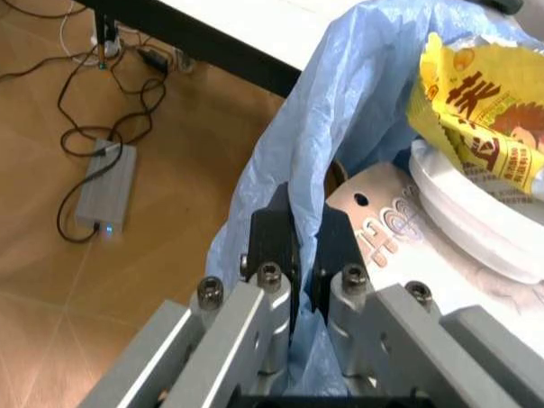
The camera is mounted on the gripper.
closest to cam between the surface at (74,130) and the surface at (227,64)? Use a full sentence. Of the surface at (74,130) and the surface at (227,64), the lower depth value goes to the surface at (227,64).
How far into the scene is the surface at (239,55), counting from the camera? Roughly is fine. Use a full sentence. From the viewpoint of this photo, the surface at (239,55) is 30 cm away.
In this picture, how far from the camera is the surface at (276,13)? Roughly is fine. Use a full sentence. The surface at (276,13) sits 32 cm from the camera.
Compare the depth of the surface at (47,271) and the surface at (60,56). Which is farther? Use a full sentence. Ranking the surface at (47,271) and the surface at (60,56) by depth, the farther comes out as the surface at (60,56).
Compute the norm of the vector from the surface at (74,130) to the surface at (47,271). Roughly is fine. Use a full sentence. The straight-line distance between the surface at (74,130) and the surface at (47,271) is 42 cm.
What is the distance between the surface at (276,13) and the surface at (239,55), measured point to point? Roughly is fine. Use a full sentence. The surface at (276,13) and the surface at (239,55) sit about 6 cm from each other.
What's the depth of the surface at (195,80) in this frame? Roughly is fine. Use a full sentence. From the viewpoint of this photo, the surface at (195,80) is 140 cm away.
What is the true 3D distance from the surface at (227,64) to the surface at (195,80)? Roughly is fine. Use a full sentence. The surface at (227,64) and the surface at (195,80) are 117 cm apart.
